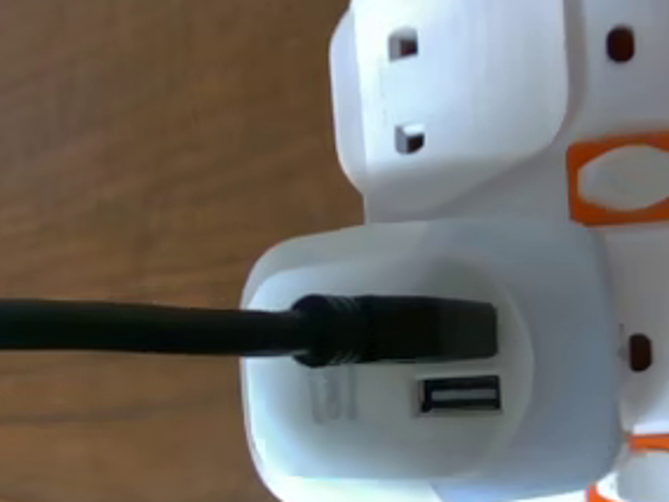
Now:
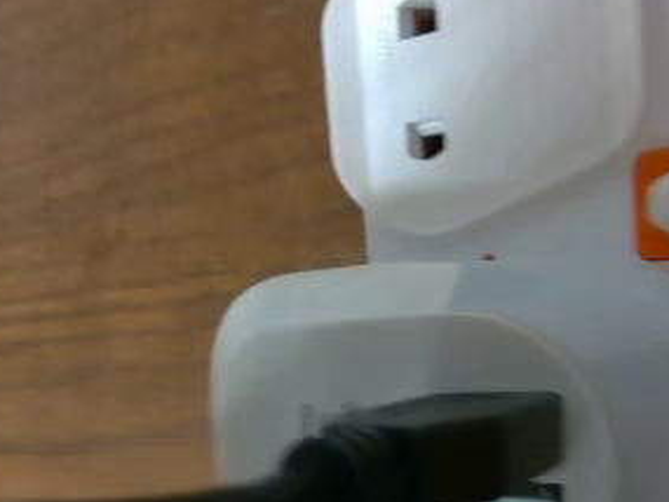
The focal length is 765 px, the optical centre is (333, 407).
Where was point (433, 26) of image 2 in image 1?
[414, 51]
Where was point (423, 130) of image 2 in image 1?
[408, 131]
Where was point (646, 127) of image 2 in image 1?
[574, 123]
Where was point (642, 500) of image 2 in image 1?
[556, 385]
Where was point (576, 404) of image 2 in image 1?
[507, 316]
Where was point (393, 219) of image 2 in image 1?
[384, 199]
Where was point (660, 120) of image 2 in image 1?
[585, 118]
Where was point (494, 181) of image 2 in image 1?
[460, 168]
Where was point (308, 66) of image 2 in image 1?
[320, 89]
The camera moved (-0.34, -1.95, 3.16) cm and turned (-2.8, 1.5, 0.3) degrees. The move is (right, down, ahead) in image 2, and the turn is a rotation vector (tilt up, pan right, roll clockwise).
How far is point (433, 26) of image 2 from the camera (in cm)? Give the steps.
Match in image 1: (414, 51)
Lens distortion: small
With the camera's turn undone = (414, 51) rotated by (2.8, -1.5, -0.3) degrees = (394, 5)
Disparity in x = 394 − 433 = -39 px
Pixels from centre = 394 − 333 = 61 px
Depth = (focal length × move right − pixels from centre × move ahead) / disparity = (765 × (-0.34) − 61 × 3.16) / (-39) = (-260.1 − 192.76) / (-39) = -452.86 / (-39) = 11.6 cm
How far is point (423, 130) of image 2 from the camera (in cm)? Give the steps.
Match in image 1: (408, 131)
Lens distortion: small
With the camera's turn undone = (408, 131) rotated by (2.8, -1.5, -0.3) degrees = (387, 88)
Disparity in y = 88 − 130 = -42 px
Pixels from centre = 88 − 407 = -319 px
Depth = (focal length × move down − pixels from centre × move ahead) / disparity = (765 × (-1.95) − (-319) × 3.16) / (-42) = (-1491.75 − (-1008.04)) / (-42) = -483.71 / (-42) = 11.5 cm
